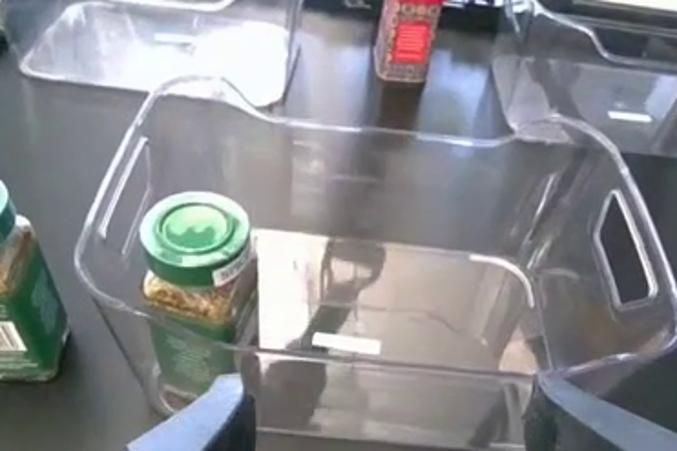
(1) Which side of the fingers is the green-topped jar seen at (194, 269) on, and how far over (centimeters)? Answer in a sentence.
Solution: It's 6.5cm to the left.
(2) How far does the arm still need to advance before the fingertips are even with the green-topped jar seen at (194, 269) (centimeters)? Tell me briefly.
Solution: Roughly 12.6cm ahead of the tips.
